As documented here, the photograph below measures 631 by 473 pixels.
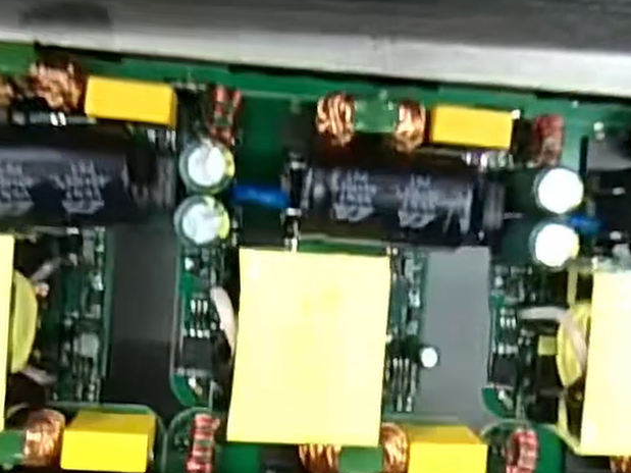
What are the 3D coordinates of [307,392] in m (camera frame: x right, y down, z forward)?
(-0.001, 0.023, 0.118)

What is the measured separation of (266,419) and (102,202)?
0.130 ft

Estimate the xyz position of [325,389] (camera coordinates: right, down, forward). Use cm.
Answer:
(0.1, 2.2, 11.8)

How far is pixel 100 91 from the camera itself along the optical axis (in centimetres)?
12.2

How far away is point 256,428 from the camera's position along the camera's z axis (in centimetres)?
11.9

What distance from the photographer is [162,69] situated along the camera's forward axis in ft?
0.442

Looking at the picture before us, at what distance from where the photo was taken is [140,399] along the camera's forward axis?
5.42 inches

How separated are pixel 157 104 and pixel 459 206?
48 mm

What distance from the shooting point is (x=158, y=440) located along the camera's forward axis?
0.136m

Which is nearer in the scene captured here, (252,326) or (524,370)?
(252,326)

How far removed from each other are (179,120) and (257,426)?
52 mm

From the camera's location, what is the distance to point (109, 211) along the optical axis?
0.120 meters

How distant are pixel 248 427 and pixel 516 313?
53 mm

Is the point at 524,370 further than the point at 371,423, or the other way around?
the point at 524,370

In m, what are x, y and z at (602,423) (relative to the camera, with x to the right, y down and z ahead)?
(0.043, 0.028, 0.122)

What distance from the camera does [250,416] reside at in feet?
0.388

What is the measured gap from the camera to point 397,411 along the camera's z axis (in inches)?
5.60

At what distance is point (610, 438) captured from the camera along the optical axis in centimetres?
12.2

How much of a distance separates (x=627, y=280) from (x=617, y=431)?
23mm
